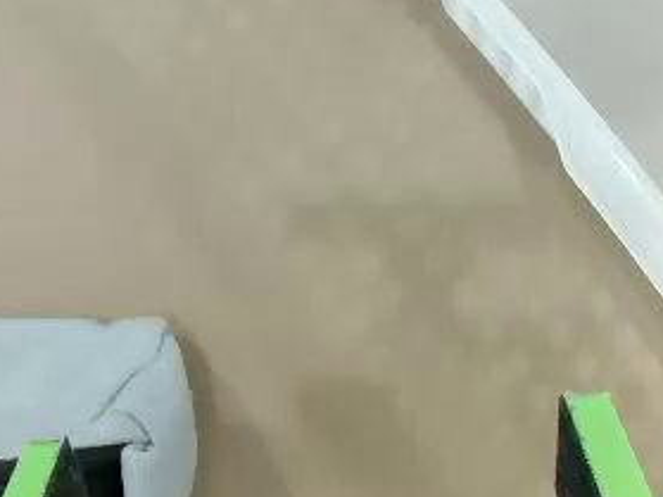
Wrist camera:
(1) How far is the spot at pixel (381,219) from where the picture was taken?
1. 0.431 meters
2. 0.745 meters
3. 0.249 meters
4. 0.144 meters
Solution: 3
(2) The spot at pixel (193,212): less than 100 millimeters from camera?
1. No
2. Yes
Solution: 1
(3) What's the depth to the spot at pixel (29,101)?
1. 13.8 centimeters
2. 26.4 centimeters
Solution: 2
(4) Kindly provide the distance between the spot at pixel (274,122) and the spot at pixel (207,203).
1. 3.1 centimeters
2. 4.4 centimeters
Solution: 1
